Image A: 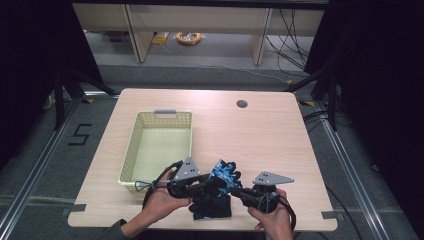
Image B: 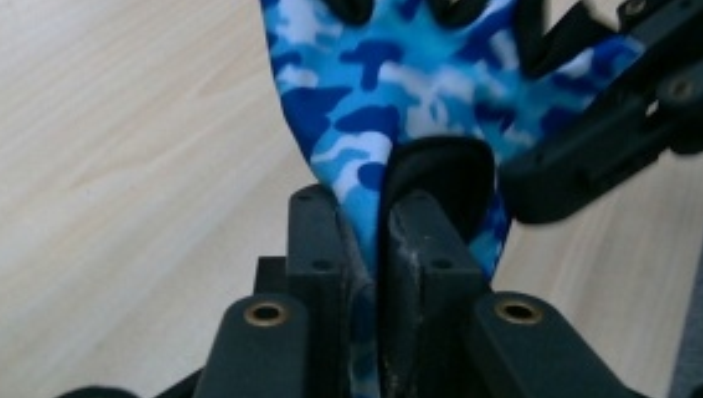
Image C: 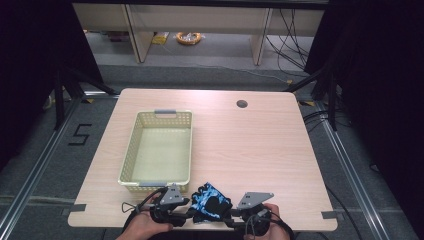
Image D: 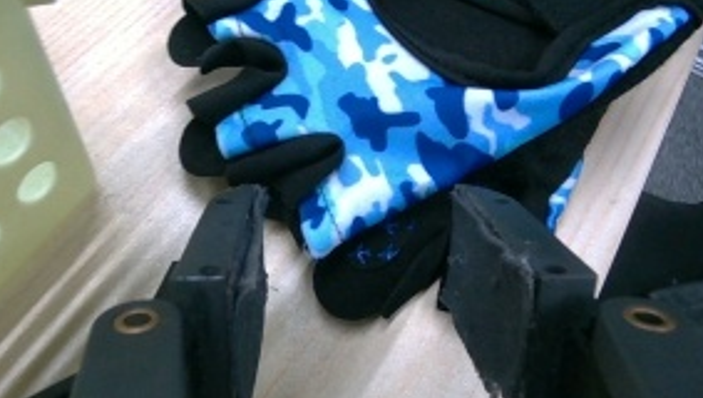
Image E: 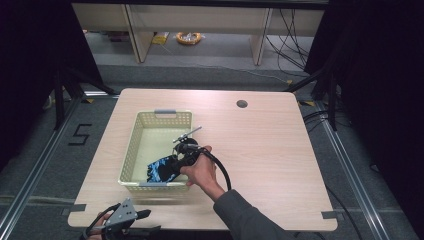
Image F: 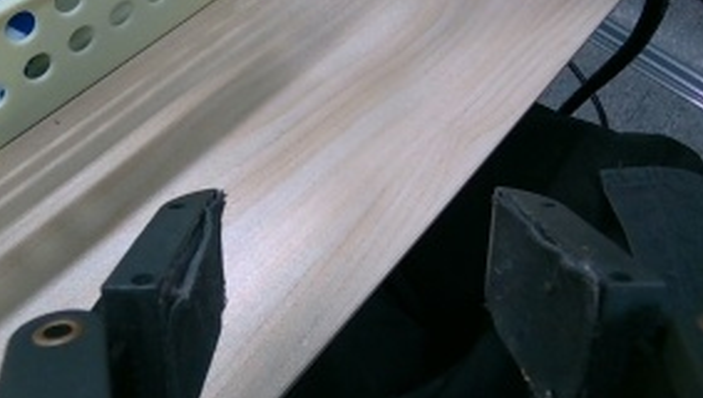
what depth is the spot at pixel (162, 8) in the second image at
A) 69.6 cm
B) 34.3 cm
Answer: B) 34.3 cm
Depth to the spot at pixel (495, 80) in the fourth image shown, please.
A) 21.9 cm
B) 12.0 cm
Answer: B) 12.0 cm
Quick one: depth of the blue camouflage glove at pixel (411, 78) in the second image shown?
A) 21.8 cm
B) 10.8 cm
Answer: B) 10.8 cm
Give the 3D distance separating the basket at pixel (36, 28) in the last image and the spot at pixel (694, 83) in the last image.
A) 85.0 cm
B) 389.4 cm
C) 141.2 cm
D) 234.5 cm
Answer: C) 141.2 cm
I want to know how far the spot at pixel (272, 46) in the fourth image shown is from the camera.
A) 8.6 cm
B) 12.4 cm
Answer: B) 12.4 cm
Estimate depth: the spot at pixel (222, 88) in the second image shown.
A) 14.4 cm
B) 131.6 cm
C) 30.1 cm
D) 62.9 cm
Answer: C) 30.1 cm
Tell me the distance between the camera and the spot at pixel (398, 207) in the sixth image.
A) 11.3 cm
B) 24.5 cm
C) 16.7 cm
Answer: C) 16.7 cm
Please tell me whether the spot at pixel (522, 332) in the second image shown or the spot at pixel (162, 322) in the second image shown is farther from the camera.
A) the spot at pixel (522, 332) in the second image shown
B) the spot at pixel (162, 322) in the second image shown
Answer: B) the spot at pixel (162, 322) in the second image shown
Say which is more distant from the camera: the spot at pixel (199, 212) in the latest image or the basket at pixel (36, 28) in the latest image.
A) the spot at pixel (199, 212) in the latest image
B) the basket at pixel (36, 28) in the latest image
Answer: B) the basket at pixel (36, 28) in the latest image
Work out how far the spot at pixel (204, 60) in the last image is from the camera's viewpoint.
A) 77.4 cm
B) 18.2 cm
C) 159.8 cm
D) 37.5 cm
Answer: B) 18.2 cm
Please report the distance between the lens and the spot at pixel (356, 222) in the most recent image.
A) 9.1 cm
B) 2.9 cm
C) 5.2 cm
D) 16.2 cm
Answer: D) 16.2 cm
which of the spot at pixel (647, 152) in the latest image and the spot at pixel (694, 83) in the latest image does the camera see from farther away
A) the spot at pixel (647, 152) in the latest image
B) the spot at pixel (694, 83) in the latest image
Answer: B) the spot at pixel (694, 83) in the latest image
